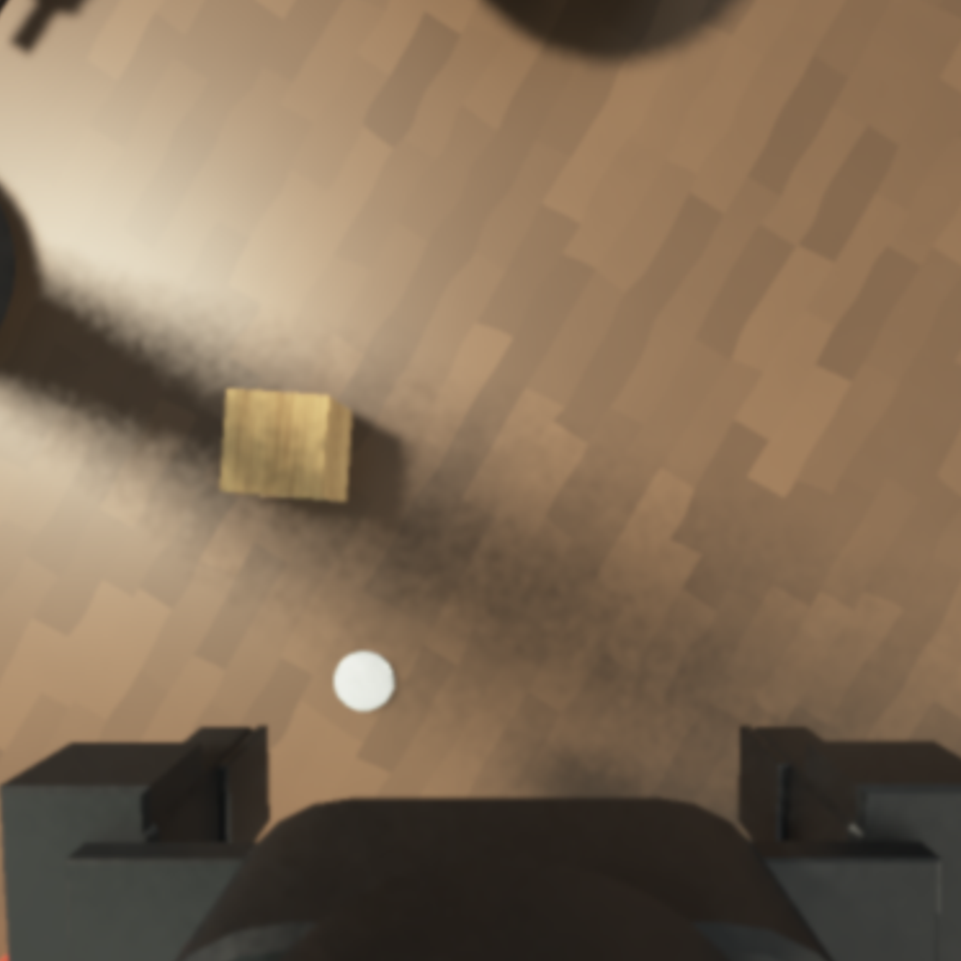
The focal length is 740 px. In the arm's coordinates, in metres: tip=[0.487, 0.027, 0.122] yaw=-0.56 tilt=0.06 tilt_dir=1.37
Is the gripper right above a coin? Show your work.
Coin: pixel (364, 681)
Spot straight below the gripper: (510, 675)
Offset right in the picture ≈ -0.052 m
Offset up in the picture ≈ -0.002 m
Picture right, in the arm's axes = (cos(yaw), sin(yaw)) = (cos(-0.56), sin(-0.56)) = (0.847, -0.531)
Picture up, in the arm's axes = (-sin(yaw), cos(yaw)) = (0.531, 0.847)
Move = offset right · picture right + offset up · picture up = -0.052 · (0.847, -0.531) + (-0.002) · (0.531, 0.847) = (-0.045, 0.026) m
New position = tip + move = (0.487, 0.027) + (-0.045, 0.026) = (0.442, 0.053) m
Length of the move = √((-0.045)² + 0.026²) = 0.052 m
Lined up (within 0.02 m)? 0.052 ≥ 0.02, so no
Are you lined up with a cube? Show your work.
Cube: pixel (284, 444)
Spot straight below the gripper: (510, 675)
Offset right in the picture ≈ -0.070 m
Offset up in the picture ≈ 0.078 m
Picture right, in the arm's axes = (cos(yaw), sin(yaw)) = (cos(-0.56), sin(-0.56)) = (0.847, -0.531)
Picture up, in the arm's axes = (-sin(yaw), cos(yaw)) = (0.531, 0.847)
Move = offset right · picture right + offset up · picture up = -0.070 · (0.847, -0.531) + 0.078 · (0.531, 0.847) = (-0.018, 0.103) m
New position = tip + move = (0.487, 0.027) + (-0.018, 0.103) = (0.469, 0.130) m
Length of the move = √((-0.018)² + 0.103²) = 0.105 m
Lined up (within 0.02 m)? 0.105 ≥ 0.02, so no
